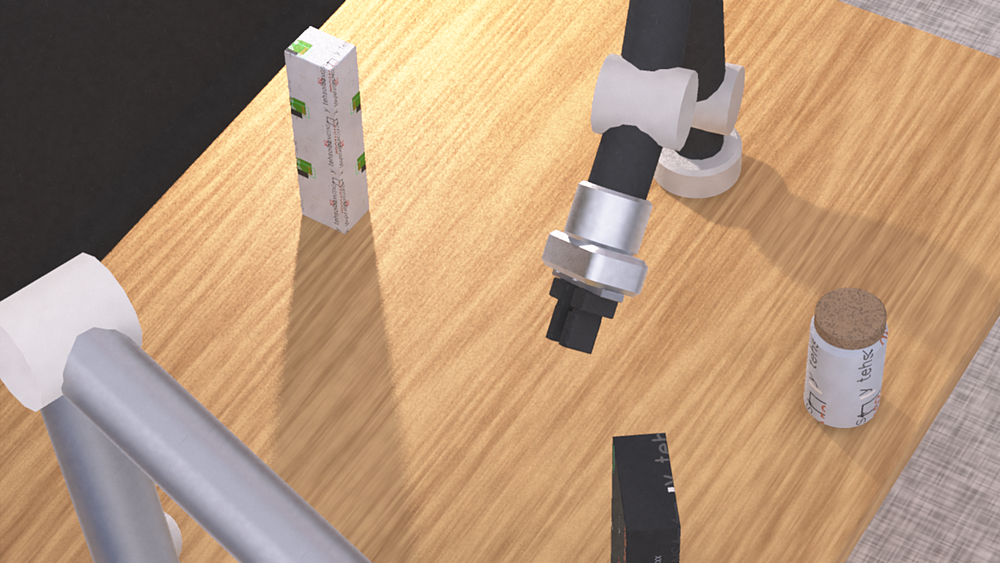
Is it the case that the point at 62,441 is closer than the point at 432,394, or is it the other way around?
the point at 62,441

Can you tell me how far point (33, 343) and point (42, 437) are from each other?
0.894 m

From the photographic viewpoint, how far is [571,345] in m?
2.037

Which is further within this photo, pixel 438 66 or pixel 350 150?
pixel 438 66

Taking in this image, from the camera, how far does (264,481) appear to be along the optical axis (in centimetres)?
133.7

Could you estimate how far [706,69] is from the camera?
229.0 centimetres

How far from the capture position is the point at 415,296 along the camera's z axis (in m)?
2.330

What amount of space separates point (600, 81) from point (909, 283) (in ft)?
1.434

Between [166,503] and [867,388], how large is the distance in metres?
0.571

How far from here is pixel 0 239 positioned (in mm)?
2279

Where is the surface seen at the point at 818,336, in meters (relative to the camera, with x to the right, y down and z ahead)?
(0.253, 0.043, 2.161)

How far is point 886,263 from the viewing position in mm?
2343

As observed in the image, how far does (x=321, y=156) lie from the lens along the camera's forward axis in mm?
2324

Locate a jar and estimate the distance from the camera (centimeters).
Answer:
(846,358), 214.9 centimeters

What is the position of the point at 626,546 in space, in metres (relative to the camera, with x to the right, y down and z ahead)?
(0.091, 0.190, 1.945)

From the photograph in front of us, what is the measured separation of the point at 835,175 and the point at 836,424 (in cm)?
29.8

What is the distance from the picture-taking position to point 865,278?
233.2 centimetres

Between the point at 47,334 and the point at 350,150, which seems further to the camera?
the point at 350,150
